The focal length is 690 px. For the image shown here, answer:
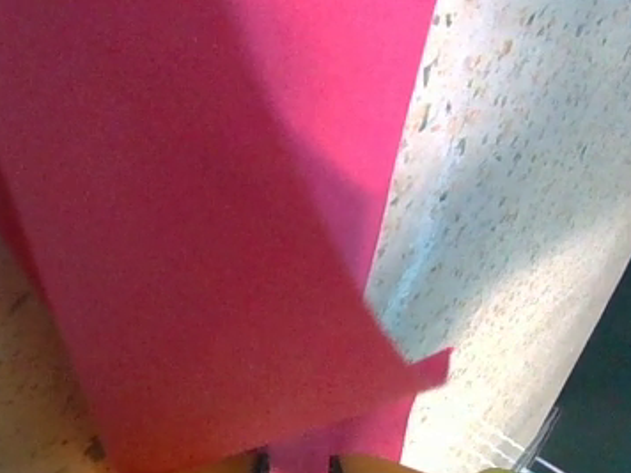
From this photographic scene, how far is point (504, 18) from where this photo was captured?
0.119 metres

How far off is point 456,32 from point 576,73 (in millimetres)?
81

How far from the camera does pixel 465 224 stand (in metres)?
0.156

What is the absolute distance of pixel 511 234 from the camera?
0.641 ft

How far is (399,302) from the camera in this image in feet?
0.472

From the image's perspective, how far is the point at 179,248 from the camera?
0.066 m

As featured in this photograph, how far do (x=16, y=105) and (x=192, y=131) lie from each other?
17mm

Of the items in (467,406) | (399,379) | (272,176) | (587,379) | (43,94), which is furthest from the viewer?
(587,379)

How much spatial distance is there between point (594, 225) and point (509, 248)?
0.139m

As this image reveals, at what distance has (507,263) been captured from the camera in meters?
0.210

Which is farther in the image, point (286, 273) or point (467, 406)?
point (467, 406)

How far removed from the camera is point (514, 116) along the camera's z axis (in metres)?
0.149

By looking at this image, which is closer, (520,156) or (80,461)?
(80,461)

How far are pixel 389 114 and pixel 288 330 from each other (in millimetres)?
35

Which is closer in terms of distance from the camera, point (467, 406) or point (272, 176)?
point (272, 176)

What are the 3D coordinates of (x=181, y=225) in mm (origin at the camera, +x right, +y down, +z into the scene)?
(-13, -1, 65)

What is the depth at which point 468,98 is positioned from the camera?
12.3 centimetres

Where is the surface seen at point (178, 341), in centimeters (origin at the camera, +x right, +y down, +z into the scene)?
(-1.4, 1.1, 7.1)

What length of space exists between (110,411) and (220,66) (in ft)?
0.124

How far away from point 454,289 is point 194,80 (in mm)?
124

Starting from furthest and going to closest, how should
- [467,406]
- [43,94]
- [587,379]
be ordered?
[587,379], [467,406], [43,94]

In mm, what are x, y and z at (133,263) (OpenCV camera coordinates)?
(-17, 2, 64)

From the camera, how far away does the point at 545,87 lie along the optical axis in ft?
0.517
